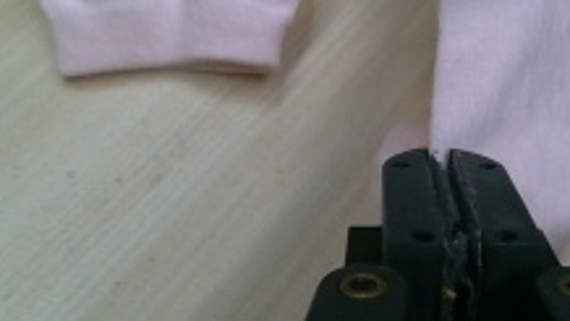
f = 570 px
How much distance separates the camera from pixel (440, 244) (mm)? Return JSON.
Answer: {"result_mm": 77}
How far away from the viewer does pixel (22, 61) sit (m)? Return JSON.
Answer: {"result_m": 0.183}
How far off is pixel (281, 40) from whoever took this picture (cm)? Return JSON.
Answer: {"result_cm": 17.4}
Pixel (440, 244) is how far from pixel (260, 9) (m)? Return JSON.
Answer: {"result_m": 0.114}
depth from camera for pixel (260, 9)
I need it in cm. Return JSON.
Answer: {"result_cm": 17.2}
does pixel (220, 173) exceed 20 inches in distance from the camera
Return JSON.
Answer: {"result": false}
